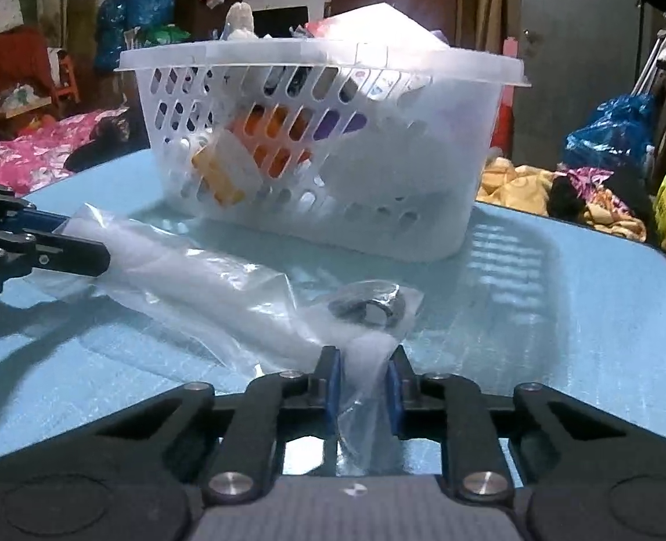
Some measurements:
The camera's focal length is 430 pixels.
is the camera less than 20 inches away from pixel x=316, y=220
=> Yep
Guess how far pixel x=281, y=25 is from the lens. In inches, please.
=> 107.1 inches
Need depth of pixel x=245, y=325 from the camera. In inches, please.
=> 6.7 inches
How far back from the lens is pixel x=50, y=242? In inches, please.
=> 7.1 inches
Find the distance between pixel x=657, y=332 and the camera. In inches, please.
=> 7.9 inches
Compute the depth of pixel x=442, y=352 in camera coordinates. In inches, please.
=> 7.6 inches
